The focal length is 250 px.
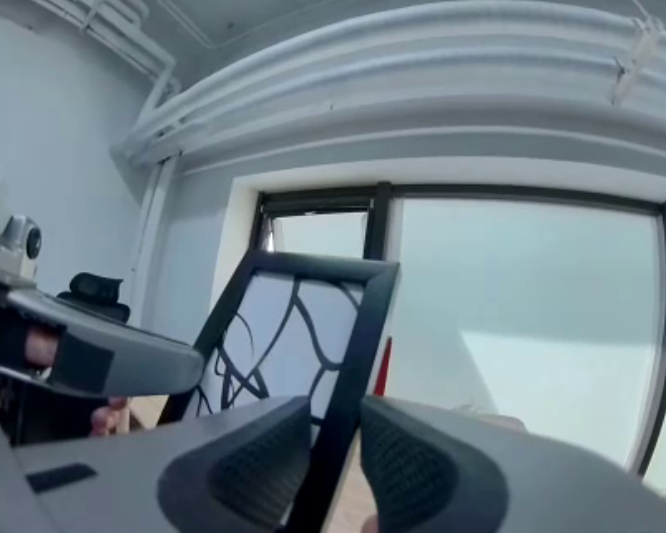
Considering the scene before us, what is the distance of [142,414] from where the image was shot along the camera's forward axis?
50.4cm

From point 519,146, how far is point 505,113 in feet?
0.59

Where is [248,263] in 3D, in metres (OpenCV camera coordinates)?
(-0.055, -0.002, 0.157)

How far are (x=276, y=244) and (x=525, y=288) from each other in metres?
1.60

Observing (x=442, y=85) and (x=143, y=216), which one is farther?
(x=143, y=216)

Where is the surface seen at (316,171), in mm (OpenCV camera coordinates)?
(-92, -530, 1348)

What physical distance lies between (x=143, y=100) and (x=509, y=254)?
9.806 ft

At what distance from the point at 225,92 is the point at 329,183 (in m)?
0.77

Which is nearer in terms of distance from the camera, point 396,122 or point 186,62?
point 396,122

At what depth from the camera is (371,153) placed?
3.802 feet

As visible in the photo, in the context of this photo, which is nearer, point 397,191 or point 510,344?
point 510,344

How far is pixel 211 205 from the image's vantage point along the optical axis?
1617 millimetres

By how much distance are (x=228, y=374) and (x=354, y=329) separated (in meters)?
0.08

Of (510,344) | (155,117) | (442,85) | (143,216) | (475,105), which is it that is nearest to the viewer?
(442,85)

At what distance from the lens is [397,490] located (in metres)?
0.07

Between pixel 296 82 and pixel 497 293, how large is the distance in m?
1.39

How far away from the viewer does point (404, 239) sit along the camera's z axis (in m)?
1.38

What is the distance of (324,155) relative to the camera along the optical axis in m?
1.27

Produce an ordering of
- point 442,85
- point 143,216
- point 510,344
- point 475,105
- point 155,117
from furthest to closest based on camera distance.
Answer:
point 143,216 → point 155,117 → point 510,344 → point 475,105 → point 442,85

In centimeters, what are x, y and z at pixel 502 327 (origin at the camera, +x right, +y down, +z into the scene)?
(85.1, 30.6, 109.5)

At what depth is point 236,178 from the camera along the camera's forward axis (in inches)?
61.03

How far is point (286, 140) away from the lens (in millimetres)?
1405

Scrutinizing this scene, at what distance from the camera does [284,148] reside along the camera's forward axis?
4.600 feet
